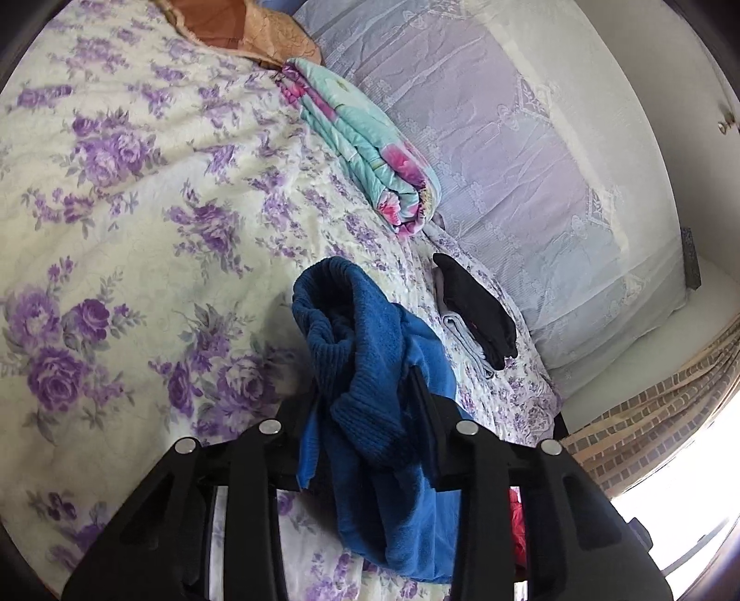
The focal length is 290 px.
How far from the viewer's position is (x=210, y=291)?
0.391ft

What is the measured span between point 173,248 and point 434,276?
1.986ft

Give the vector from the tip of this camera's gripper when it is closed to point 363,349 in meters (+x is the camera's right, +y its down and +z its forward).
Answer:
(-0.001, -0.018, -0.029)

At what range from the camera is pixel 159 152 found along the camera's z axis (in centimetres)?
12.1

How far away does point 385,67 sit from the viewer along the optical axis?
65.6 cm

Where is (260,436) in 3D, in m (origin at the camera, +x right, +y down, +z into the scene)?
(-0.031, 0.038, 0.071)

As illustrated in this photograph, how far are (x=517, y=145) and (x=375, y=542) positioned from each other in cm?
98.5

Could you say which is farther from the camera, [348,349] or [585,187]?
[585,187]

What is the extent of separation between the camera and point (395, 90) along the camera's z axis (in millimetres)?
696

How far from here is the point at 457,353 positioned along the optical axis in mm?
514

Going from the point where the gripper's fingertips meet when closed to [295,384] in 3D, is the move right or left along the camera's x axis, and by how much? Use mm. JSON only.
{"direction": "left", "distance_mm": 36}

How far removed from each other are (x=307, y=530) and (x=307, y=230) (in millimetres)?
225

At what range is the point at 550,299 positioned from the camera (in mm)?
854

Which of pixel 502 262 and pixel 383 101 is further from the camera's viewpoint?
pixel 502 262

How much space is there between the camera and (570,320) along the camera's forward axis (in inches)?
34.16

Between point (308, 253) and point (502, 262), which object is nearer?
point (308, 253)

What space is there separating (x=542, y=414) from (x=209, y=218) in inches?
45.00

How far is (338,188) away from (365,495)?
0.372 m

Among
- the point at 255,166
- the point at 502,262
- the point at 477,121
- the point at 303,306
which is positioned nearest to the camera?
the point at 303,306

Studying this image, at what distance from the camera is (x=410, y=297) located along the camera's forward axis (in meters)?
0.427

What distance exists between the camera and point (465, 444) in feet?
0.229

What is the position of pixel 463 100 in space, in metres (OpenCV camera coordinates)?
(0.294, -0.624, 0.670)

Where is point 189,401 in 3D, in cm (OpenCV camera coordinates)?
(-6.6, 3.6, 8.6)

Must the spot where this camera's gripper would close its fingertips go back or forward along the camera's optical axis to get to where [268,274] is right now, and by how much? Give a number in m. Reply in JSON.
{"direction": "forward", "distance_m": 0.039}

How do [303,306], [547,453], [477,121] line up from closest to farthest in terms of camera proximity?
[547,453]
[303,306]
[477,121]

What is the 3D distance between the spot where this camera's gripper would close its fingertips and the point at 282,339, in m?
0.053

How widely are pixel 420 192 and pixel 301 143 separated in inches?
9.47
